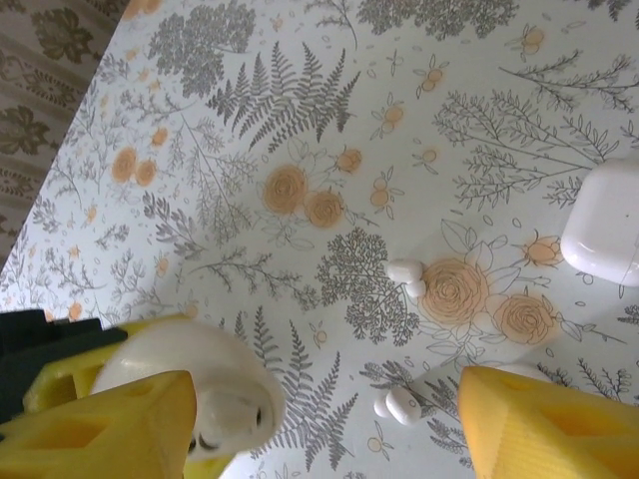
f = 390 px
- Tell me if point (x=535, y=216) is beyond 50 centimetres from the camera. Write 1 for yes and 0 for no.
- 0
- Tell me if point (x=131, y=357) is beyond 22 centimetres from the camera. Write 1 for yes and 0 for no.
- 0
- Tell me if point (x=422, y=343) is beyond 60 centimetres from the camera. Write 1 for yes and 0 for no.
- 0
